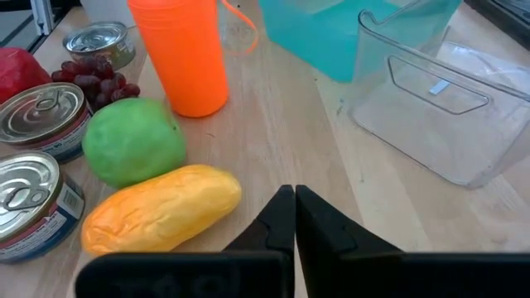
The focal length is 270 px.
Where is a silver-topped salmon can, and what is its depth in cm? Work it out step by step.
Position in the image: (41, 195)
Edges: (42, 152), (42, 255)
Size in the image = 255 − 152 = 103 px
Actual size ≈ 8.4 cm
Distance = focal length × actual size ÷ size in the image = 270 × 8.4 ÷ 103 = 22.0 cm
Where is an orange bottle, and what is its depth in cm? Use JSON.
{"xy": [175, 21], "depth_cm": 22.3}
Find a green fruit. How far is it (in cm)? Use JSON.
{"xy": [133, 141], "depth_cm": 20.5}
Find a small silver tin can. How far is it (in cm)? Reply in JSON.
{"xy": [45, 114], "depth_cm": 26.4}
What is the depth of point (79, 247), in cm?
22.0
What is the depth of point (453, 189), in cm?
23.8
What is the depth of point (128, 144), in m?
0.204
